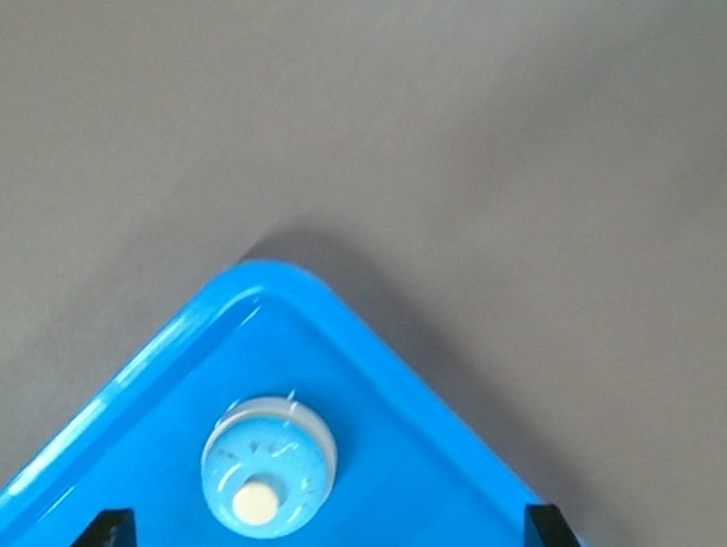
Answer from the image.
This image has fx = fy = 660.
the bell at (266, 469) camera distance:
28.9 cm
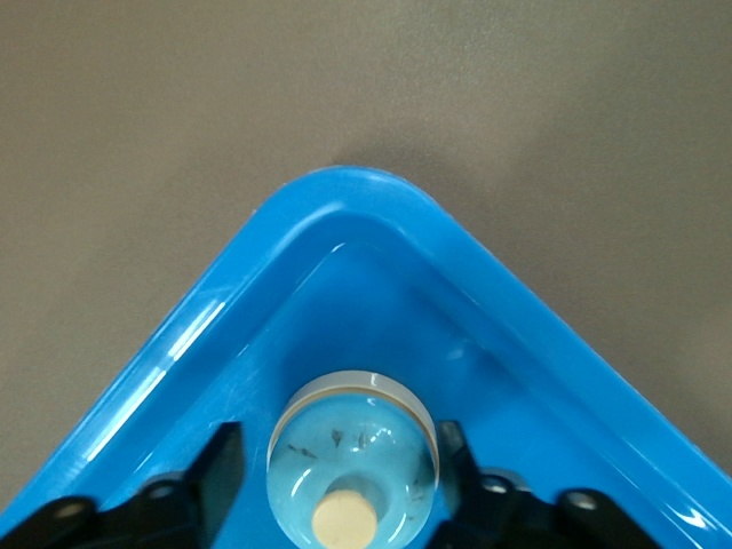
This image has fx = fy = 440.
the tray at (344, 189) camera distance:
13.1 cm
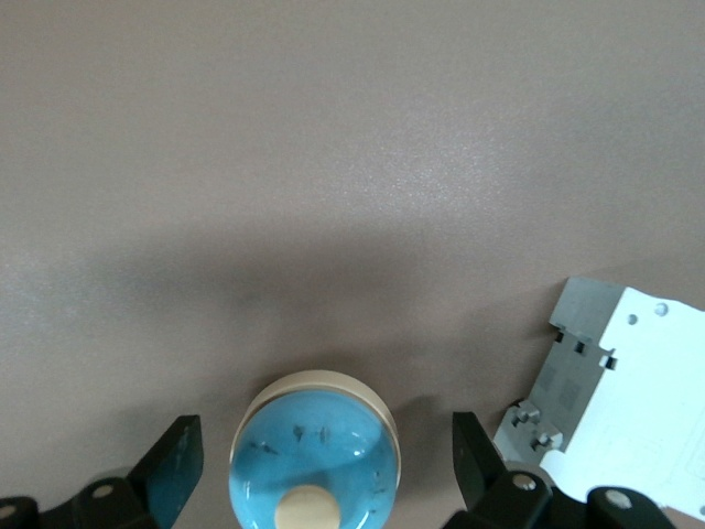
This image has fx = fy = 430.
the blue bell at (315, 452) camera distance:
13.4 cm
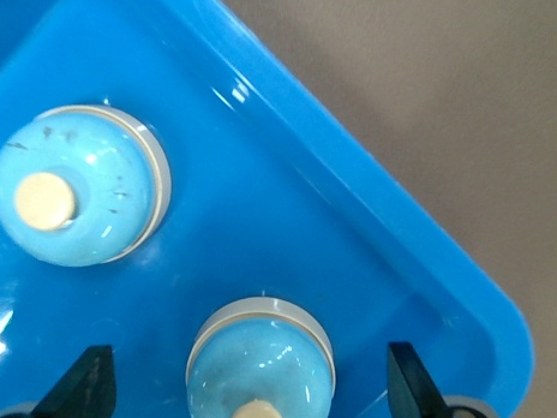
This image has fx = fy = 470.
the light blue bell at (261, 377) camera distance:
17.6 cm
